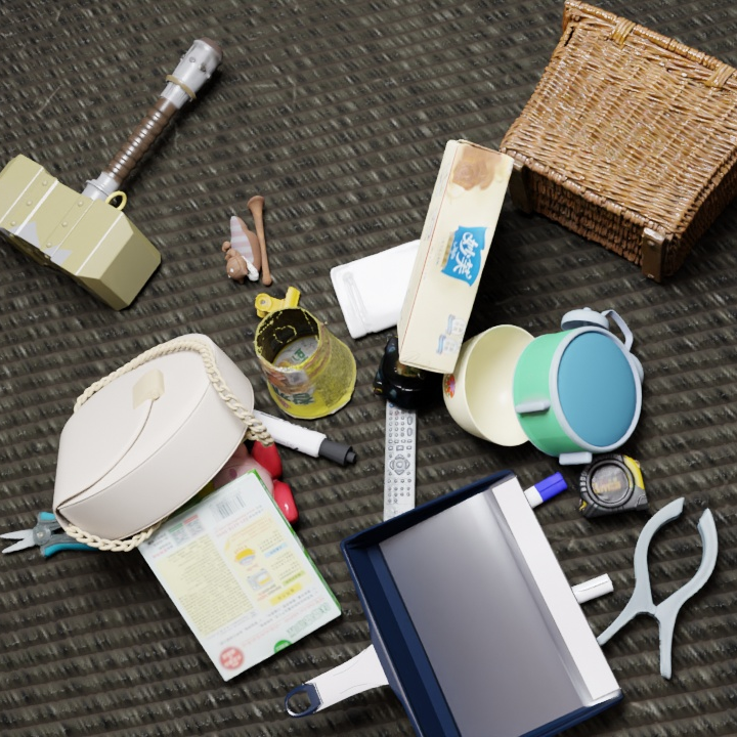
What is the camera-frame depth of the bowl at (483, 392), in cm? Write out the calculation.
Edges: (499, 325), (499, 445)
True size parallel to the image plane ~ 12.1 cm
Apparent size = 445 - 325 = 120 px
Focal length ~ 940 px
Depth = focal length * true size / apparent size = 940 * 12.1 / 120 = 94.8 cm
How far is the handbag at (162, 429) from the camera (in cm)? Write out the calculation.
Edges: (53, 513), (239, 368)
True size parallel to the image plane ~ 23.5 cm
Apparent size = sqrt((239 - 53)**2 + (513 - 368)**2) = 236 px
Depth = focal length * true size / apparent size = 940 * 23.5 / 236 = 93.6 cm
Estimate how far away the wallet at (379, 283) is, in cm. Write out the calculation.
Edges: (329, 275), (419, 244)
True size parallel to the image plane ~ 10.3 cm
Apparent size = sqrt((419 - 329)**2 + (275 - 244)**2) = 95 px
Depth = focal length * true size / apparent size = 940 * 10.3 / 95 = 101.9 cm
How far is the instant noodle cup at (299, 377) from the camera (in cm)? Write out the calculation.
Edges: (300, 307), (301, 419)
True size parallel to the image plane ~ 11.6 cm
Apparent size = sqrt((301 - 300)**2 + (419 - 307)**2) = 112 px
Depth = focal length * true size / apparent size = 940 * 11.6 / 112 = 97.4 cm
